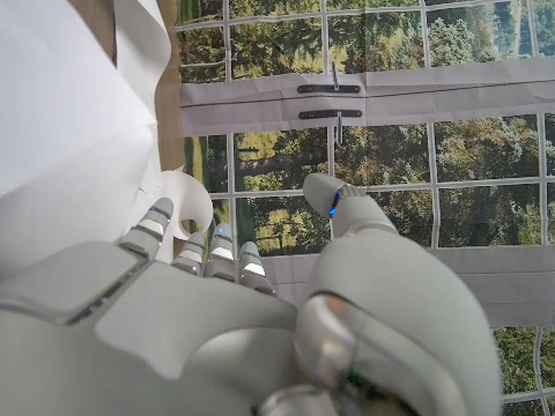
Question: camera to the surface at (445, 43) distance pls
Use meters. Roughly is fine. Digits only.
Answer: 0.54

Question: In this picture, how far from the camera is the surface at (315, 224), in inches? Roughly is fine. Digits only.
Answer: 20

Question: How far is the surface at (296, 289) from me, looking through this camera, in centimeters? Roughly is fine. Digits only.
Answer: 50

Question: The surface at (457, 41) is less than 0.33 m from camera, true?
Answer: no

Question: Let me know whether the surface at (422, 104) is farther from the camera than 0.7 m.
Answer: no

